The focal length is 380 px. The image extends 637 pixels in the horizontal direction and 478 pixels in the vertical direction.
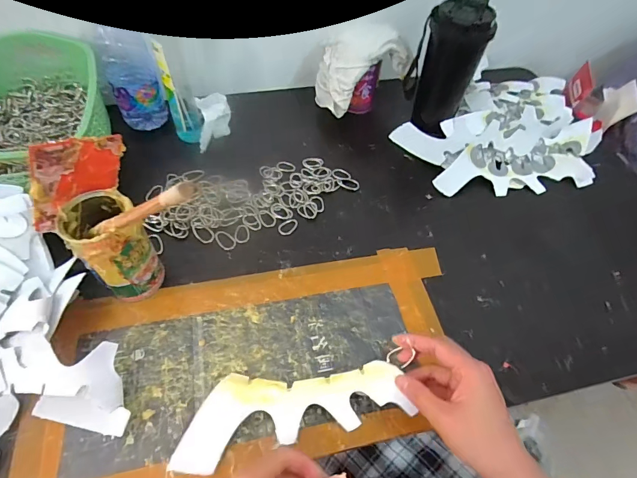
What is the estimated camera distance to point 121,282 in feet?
1.314

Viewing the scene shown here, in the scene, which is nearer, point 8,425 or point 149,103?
point 8,425

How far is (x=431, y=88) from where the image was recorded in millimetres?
589

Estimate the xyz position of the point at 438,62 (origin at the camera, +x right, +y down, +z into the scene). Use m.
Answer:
(0.177, -0.261, 0.558)

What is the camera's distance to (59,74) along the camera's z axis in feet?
1.944

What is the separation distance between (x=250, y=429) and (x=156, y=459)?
87 mm

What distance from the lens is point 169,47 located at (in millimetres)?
601

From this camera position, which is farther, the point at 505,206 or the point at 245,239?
the point at 505,206

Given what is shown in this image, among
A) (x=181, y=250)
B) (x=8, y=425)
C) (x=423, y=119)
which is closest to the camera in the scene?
(x=8, y=425)

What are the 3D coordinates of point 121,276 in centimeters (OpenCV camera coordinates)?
(-20.6, 3.9, 39.4)

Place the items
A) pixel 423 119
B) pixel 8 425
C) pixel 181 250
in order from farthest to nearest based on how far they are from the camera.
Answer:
pixel 423 119 → pixel 181 250 → pixel 8 425

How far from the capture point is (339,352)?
1.352ft

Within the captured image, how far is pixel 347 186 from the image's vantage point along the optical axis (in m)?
0.561

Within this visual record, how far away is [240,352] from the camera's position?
1.331 feet

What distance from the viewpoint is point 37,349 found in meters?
0.367

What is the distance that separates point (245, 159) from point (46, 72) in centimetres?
32.5

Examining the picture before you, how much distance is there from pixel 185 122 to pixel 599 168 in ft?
2.133

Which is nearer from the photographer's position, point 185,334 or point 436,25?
point 185,334

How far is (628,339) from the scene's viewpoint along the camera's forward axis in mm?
435

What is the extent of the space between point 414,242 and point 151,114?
1.529 feet

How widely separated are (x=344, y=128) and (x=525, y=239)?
349 mm

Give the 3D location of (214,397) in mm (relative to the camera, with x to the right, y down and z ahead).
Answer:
(-99, 152, 360)

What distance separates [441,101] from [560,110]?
0.246 metres
